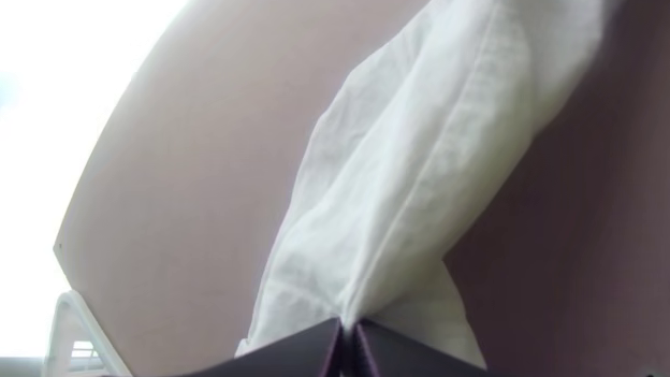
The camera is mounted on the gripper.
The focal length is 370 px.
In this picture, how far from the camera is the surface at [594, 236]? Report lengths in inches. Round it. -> The depth is 8 in.
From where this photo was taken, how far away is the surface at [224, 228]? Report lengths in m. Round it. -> I'd say 0.32 m.
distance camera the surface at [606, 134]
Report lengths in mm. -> It's roughly 221 mm from the lens.
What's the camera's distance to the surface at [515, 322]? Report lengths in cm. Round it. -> I'd estimate 21 cm.
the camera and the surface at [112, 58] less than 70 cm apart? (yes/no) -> yes
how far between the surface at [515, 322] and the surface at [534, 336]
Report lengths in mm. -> It comes to 17 mm.
